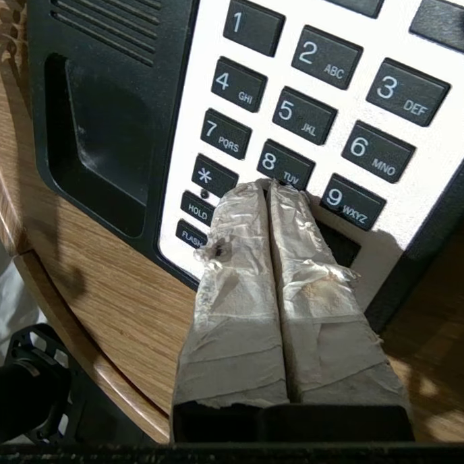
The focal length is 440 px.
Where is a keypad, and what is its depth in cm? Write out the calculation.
Location: (325, 58)
Edge pixels: (297, 46), (354, 69)
Size in pixels = sqrt((354 - 297)**2 + (69 - 46)**2) = 61 px
True size ~ 1.4 cm
Distance = focal length * true size / size in pixels = 440 * 1.4 / 61 = 10.1 cm
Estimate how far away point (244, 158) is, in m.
0.121
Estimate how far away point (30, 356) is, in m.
0.537
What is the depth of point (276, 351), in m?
0.070
